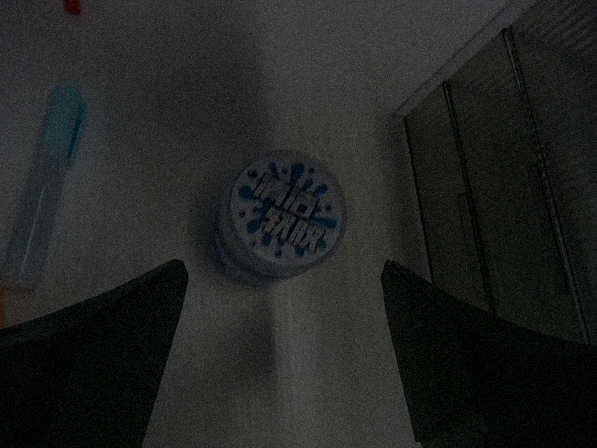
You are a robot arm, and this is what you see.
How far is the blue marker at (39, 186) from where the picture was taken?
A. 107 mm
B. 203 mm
B
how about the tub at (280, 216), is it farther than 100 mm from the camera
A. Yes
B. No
A
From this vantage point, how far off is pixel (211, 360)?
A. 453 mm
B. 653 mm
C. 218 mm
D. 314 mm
C
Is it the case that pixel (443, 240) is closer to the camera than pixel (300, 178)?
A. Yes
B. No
B
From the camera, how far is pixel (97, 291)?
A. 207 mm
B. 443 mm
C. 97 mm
A
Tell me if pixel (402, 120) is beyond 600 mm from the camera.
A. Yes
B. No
B
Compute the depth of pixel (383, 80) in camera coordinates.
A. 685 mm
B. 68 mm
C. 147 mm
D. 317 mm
D
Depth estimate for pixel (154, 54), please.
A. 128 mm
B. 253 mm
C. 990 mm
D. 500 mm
B
